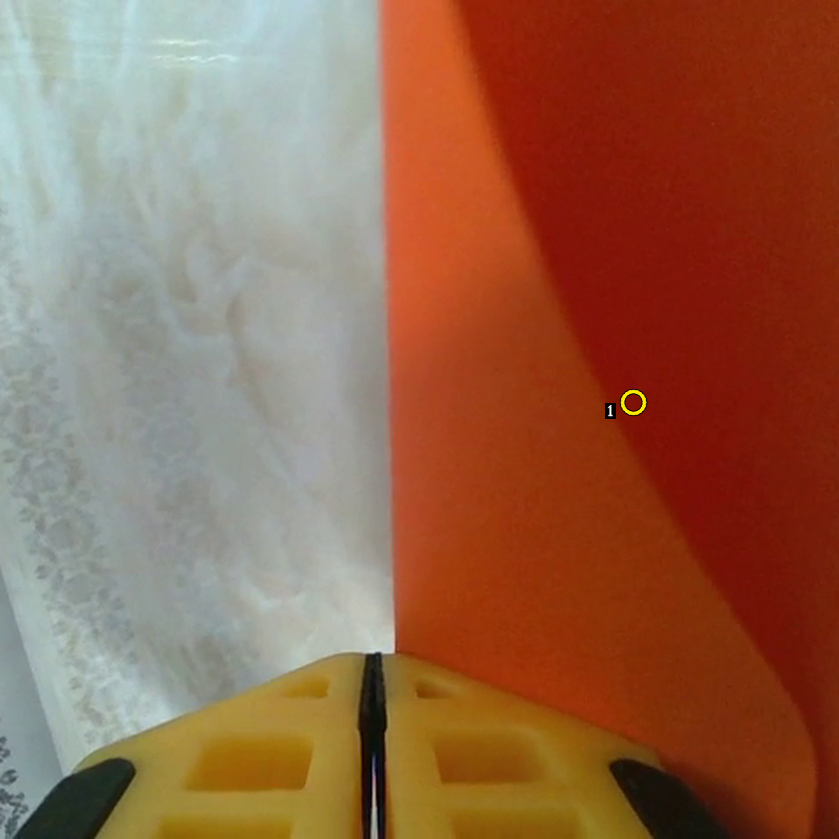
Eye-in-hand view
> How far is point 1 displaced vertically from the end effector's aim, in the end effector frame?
up 4.8 cm
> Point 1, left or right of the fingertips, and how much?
right 2.2 cm
